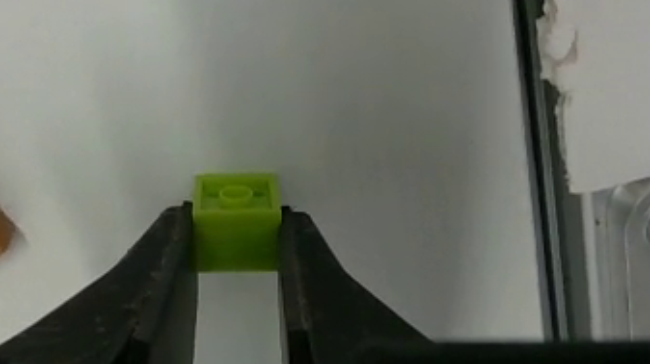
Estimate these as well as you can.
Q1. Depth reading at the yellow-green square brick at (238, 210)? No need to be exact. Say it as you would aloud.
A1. fourteen centimetres

